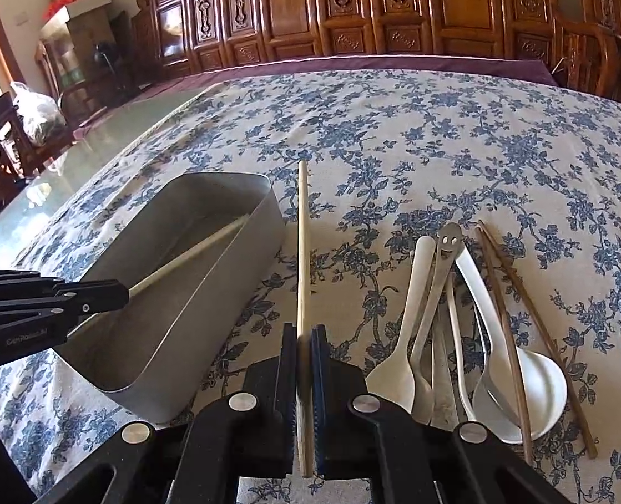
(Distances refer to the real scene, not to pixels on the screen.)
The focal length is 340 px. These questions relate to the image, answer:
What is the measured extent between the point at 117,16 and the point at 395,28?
5.603ft

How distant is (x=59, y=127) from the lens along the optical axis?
141.4 cm

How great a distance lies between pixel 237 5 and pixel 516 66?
1.195 meters

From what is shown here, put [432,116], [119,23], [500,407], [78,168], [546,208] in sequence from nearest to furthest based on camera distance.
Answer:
[500,407], [546,208], [432,116], [78,168], [119,23]

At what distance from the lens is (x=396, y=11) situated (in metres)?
1.006

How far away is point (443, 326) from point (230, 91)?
68.2cm

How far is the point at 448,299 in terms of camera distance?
212 millimetres

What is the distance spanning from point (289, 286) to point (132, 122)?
0.729 meters

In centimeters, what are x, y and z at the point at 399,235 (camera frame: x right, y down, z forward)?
(7.4, -1.3, 27.8)

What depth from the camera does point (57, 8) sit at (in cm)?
119.3

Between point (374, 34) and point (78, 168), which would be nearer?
point (78, 168)

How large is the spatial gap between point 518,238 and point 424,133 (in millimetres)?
199

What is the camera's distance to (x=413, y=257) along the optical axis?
257 millimetres

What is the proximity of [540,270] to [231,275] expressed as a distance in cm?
23.4

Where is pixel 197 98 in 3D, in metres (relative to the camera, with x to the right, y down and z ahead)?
(-0.257, -0.352, 0.696)

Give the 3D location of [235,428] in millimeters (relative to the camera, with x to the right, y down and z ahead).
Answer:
(-17, 40, 69)

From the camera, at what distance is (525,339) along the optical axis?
0.189m

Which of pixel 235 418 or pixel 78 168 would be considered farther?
pixel 78 168

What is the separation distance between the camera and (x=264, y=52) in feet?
4.337

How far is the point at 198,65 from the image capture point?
1.497m

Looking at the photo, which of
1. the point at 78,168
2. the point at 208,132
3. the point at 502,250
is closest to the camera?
the point at 502,250

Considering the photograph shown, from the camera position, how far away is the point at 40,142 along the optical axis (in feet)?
4.408
